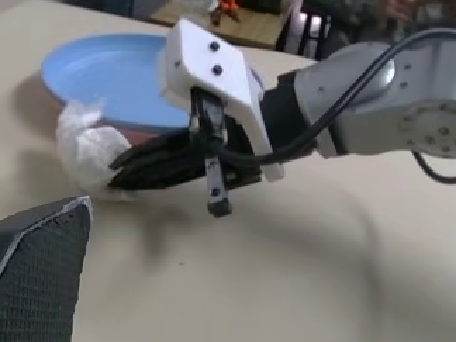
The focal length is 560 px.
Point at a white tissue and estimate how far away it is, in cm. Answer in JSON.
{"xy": [86, 147], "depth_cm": 36.5}
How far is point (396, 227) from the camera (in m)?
0.403
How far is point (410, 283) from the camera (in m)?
0.351
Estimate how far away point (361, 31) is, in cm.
131.9
